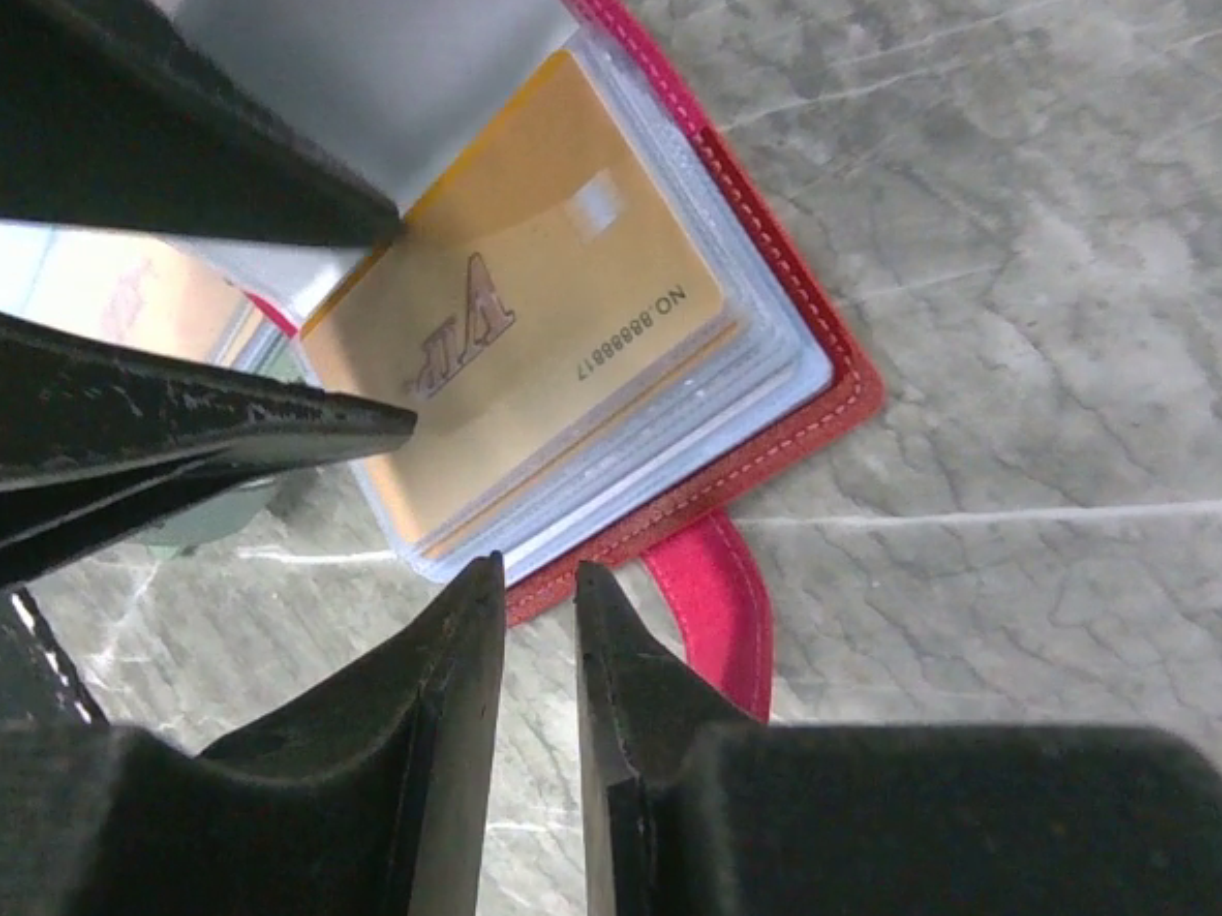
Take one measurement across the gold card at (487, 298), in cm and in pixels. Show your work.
True span ≈ 5.5 cm
Opposite edges: (421, 201), (582, 436)
Span in pixels = √((582 − 421)² + (436 − 201)²) = 285 px
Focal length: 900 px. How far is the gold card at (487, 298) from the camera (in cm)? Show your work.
Depth = focal length × true span ÷ span in pixels = 900 × 5.5 ÷ 285 = 17.4 cm
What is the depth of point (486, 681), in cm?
12.3
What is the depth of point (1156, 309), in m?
0.136
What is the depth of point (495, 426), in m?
0.171
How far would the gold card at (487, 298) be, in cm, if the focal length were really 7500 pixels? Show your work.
Depth = focal length × true span ÷ span in pixels = 7500 × 5.5 ÷ 285 = 144.7 cm
